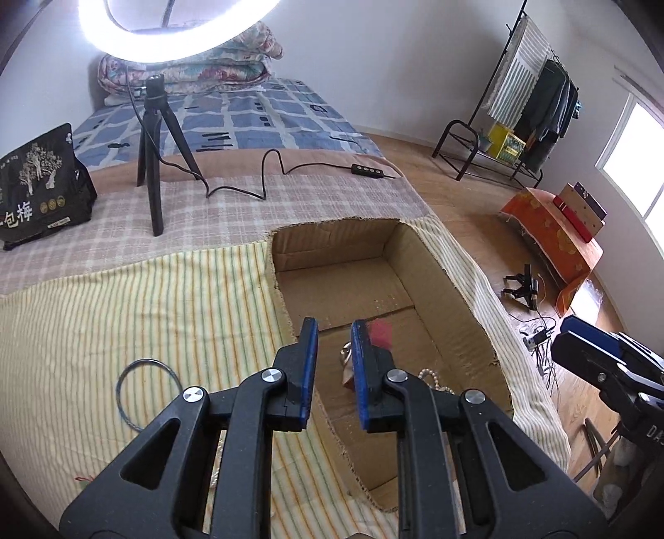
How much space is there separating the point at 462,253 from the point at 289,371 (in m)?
0.392

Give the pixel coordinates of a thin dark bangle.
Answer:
(145, 394)

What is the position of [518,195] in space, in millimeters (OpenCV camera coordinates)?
(1140, -408, 1239)

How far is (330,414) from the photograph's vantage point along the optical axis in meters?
0.191

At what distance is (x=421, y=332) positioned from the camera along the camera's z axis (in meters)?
0.272

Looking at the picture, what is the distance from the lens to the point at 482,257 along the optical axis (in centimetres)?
103.3

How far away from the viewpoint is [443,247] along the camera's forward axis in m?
0.388

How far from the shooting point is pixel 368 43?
1.120 meters

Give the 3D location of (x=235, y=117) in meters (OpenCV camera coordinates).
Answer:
(-0.276, -0.407, 0.603)

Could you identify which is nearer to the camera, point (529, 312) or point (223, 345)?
point (223, 345)

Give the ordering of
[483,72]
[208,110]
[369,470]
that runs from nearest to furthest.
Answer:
[369,470], [208,110], [483,72]

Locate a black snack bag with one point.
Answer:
(42, 191)

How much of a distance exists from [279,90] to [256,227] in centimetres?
97.2

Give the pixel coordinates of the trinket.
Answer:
[380, 332]

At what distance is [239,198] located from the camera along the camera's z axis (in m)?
0.348

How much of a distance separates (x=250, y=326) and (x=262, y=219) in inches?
6.27

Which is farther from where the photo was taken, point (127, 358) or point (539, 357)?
point (539, 357)

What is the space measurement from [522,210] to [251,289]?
1.612m

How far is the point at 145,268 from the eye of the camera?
0.749 feet

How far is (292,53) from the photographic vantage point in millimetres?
1077
